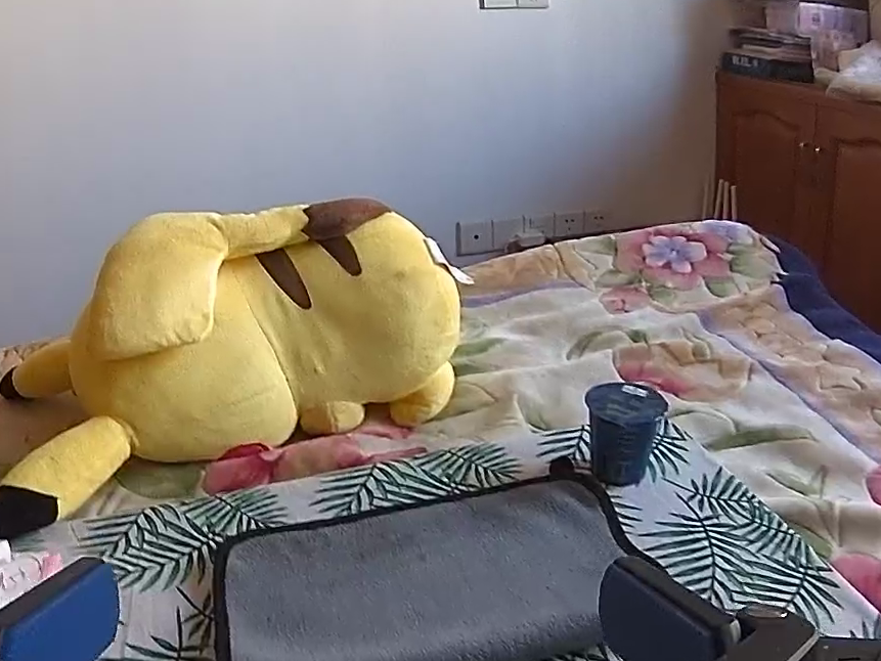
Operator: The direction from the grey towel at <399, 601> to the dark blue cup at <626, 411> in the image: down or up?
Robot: up
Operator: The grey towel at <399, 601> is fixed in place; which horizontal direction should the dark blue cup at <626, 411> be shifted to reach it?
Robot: left
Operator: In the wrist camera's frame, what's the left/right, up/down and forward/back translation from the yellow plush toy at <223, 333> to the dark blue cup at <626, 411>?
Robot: right: 326 mm, down: 67 mm and back: 94 mm
